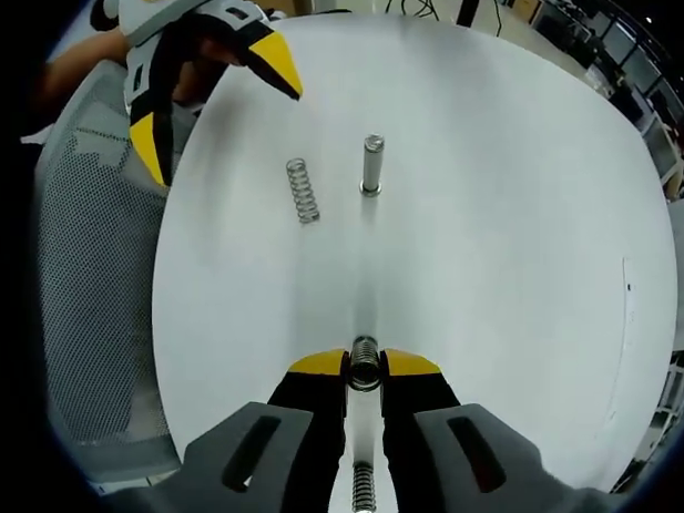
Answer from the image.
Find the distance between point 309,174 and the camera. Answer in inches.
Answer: about 7.1 inches
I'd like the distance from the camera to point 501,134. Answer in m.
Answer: about 0.178 meters
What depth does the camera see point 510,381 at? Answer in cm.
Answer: about 13.4 centimeters
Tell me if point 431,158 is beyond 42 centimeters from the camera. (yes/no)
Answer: no
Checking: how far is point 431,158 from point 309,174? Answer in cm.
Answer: about 10.3 centimeters
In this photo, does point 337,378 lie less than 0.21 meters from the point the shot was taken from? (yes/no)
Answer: yes
